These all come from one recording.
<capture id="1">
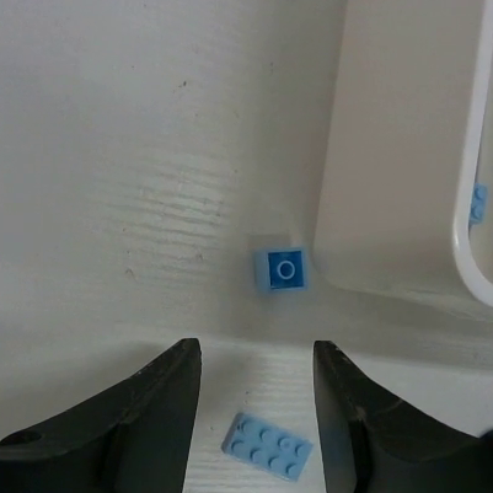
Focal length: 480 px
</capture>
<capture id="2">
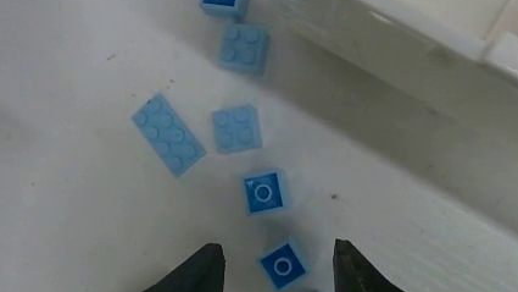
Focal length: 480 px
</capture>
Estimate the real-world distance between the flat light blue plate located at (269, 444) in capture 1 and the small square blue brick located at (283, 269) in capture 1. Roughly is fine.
64 mm.
